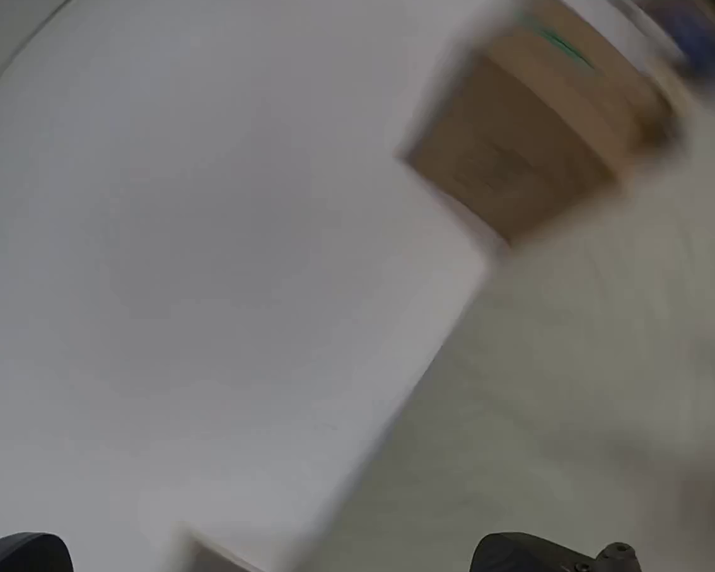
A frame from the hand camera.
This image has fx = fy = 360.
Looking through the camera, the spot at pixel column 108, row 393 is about 101 centimetres away.
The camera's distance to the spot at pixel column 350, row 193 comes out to 122 centimetres.
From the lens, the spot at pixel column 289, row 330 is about 113 centimetres away.
